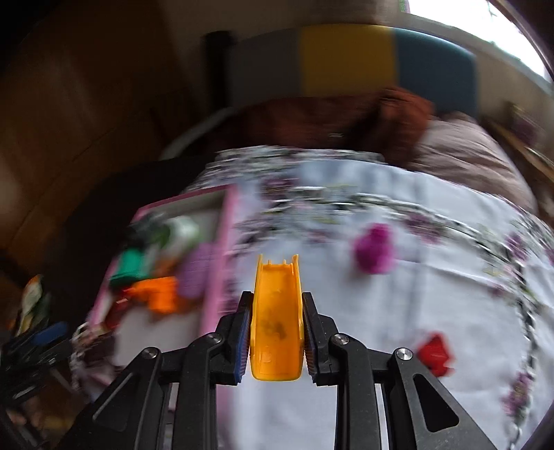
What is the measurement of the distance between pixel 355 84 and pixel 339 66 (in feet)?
0.307

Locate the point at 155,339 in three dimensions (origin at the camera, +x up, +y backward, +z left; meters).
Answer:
(-0.110, -0.194, 0.136)

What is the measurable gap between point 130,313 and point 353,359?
27.2cm

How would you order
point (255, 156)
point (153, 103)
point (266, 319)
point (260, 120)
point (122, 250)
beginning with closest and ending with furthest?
point (266, 319) < point (122, 250) < point (255, 156) < point (260, 120) < point (153, 103)

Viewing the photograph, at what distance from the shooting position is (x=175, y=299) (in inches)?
8.31

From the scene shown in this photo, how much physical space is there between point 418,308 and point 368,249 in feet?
0.279

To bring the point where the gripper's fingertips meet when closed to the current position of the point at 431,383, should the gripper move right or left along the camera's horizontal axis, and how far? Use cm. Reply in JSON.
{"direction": "right", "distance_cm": 5.2}

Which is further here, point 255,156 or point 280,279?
point 255,156

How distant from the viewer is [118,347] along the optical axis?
0.624 feet

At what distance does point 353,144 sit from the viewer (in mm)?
494

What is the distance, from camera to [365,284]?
8.10 inches

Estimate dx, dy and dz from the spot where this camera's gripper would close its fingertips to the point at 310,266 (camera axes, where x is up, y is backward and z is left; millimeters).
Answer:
(10, -100, -36)

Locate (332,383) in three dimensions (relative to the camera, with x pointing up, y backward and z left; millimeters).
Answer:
(-54, -67, -22)

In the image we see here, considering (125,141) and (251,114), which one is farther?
(125,141)

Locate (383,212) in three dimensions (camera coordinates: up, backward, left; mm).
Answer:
(41, -262, -147)

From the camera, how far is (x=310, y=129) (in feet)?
1.790

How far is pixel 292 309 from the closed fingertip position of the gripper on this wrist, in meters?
0.023

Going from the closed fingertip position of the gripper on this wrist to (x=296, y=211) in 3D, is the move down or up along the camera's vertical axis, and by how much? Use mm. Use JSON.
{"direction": "up", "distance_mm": 77}

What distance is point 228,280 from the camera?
23.1 cm

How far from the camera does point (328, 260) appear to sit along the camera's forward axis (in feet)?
0.756

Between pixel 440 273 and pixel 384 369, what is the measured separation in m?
0.197

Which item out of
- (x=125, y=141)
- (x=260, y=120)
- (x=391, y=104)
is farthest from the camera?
(x=125, y=141)

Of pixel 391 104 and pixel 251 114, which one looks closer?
pixel 391 104

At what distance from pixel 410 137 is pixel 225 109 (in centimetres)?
84.7

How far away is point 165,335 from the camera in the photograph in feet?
0.645

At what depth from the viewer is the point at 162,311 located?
20.2cm

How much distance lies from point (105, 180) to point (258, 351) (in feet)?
2.960
